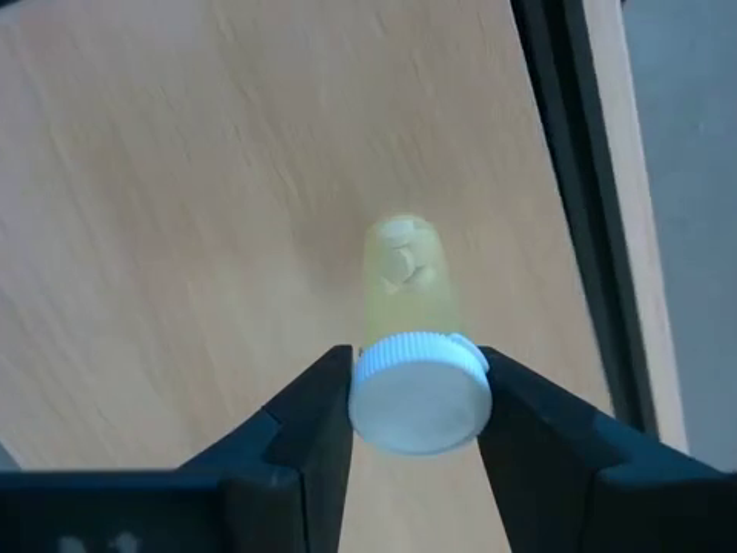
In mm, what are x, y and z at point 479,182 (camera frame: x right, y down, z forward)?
(33, -28, 148)

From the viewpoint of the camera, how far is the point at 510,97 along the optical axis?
14.1cm

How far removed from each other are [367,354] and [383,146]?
0.071 meters

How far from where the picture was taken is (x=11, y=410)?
0.159 metres

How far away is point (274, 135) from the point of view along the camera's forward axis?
5.43 inches

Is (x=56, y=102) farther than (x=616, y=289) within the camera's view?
No

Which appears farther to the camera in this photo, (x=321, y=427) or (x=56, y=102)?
(x=56, y=102)

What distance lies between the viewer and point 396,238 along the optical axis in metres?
0.145

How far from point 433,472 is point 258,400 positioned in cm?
7.0

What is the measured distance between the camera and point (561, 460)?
66mm

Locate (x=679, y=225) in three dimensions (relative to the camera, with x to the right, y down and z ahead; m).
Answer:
(0.444, -0.073, 0.705)

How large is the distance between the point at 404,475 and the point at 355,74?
13.6 centimetres

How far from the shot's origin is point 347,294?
156 mm

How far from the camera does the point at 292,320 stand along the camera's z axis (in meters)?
0.157

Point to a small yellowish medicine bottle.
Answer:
(409, 331)

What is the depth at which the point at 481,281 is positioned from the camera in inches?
6.24

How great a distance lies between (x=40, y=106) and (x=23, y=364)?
0.079 meters

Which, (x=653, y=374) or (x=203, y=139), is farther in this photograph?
(x=653, y=374)
